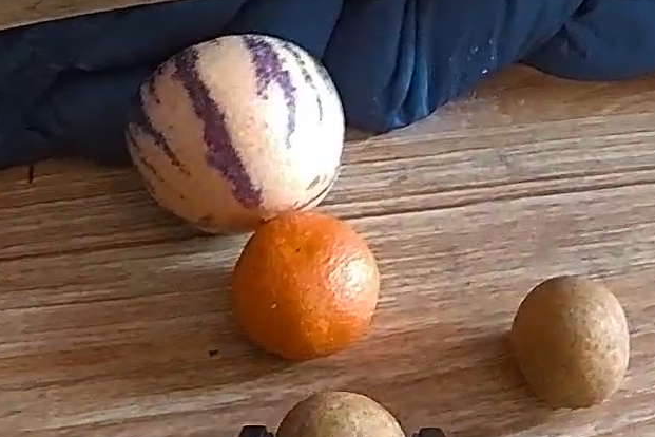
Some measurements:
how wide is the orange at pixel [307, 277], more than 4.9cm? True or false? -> False
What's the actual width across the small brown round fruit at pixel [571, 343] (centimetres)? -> 2.7
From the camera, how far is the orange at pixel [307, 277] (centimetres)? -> 16.8
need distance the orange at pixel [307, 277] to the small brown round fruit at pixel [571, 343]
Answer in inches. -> 2.3
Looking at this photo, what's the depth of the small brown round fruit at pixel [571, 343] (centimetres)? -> 16.0
